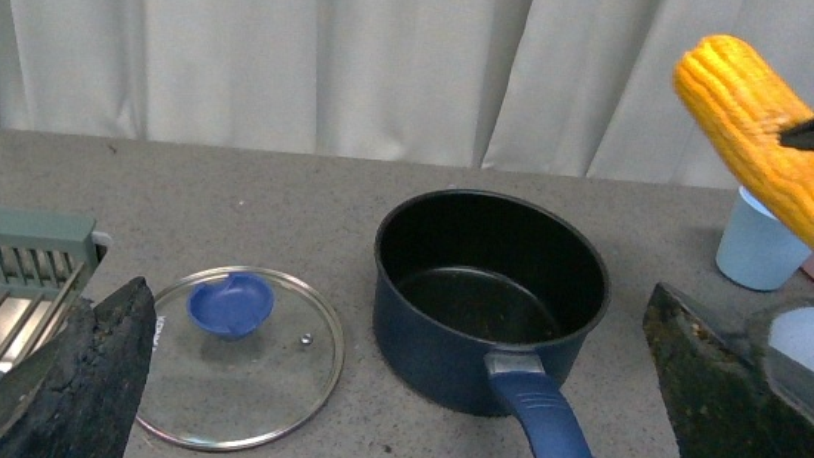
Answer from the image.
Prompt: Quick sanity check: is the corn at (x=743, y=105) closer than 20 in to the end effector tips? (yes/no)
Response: yes

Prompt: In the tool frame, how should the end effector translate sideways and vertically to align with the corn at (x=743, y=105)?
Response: right by 8.5 in, then down by 2.2 in

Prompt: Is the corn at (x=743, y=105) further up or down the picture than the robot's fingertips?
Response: up

